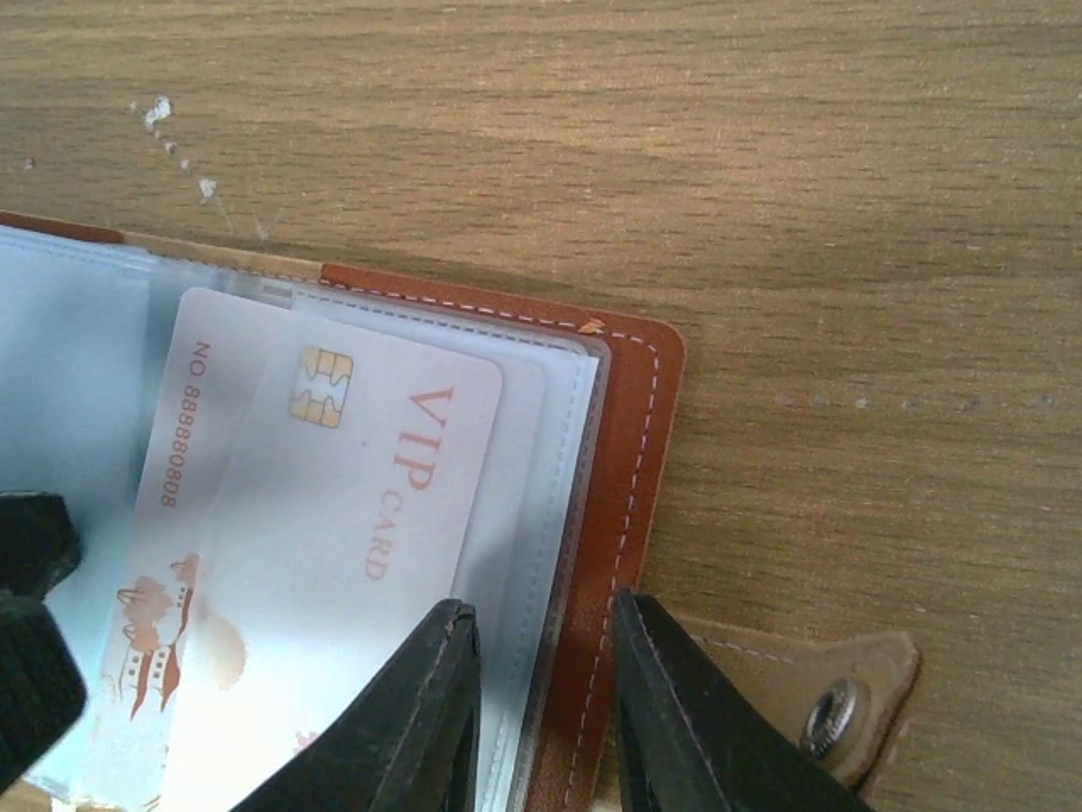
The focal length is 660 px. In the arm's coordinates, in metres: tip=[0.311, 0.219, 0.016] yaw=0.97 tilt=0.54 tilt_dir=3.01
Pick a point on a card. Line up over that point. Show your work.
Card: at (313, 466)
Going straight down, the gripper lands at: (547, 636)
Offset right in the image ≈ -0.035 m
Offset up in the image ≈ 0.025 m
Image right, in the arm's axes = (cos(yaw), sin(yaw)) = (cos(0.97), sin(0.97)) = (0.565, 0.825)
Image up, in the arm's axes = (-sin(yaw), cos(yaw)) = (-0.825, 0.565)
Move = offset right × image right + offset up × image up = -0.035 × (0.565, 0.825) + 0.025 × (-0.825, 0.565) = (-0.040, -0.015) m
New position = tip + move = (0.311, 0.219) + (-0.040, -0.015) = (0.271, 0.204) m
Distance to move = √((-0.040)² + (-0.015)²) = 0.043 m
Already lined up (within 0.02 m)? 0.043 ≥ 0.02, so no
